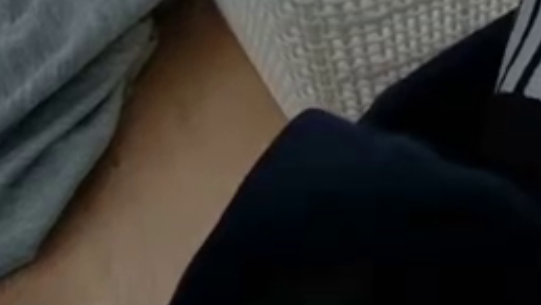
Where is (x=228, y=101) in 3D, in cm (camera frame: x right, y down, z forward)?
(-1.6, -2.1, 28.7)

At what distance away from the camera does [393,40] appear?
0.625ft

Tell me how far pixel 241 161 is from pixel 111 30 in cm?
7.5

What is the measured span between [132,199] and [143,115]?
0.152ft

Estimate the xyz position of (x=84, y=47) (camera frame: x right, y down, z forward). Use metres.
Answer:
(-0.069, -0.040, 0.269)

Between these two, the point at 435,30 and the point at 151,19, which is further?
the point at 151,19

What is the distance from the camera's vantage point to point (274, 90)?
0.264 meters

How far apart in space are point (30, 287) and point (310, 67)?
0.393ft

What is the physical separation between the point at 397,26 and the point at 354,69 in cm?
1.8

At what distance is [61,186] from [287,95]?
86mm

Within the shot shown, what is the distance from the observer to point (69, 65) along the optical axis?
26.5 cm

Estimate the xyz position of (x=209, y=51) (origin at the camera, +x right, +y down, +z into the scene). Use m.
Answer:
(-0.026, -0.046, 0.314)

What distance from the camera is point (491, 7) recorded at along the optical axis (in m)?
0.192

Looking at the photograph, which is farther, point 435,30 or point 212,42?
point 212,42

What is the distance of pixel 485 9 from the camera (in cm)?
19.2

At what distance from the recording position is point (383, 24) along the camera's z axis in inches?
7.28

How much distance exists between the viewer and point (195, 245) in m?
0.235

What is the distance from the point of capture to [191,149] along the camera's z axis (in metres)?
0.270

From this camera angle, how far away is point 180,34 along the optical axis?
328mm

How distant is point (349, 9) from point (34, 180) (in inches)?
5.33
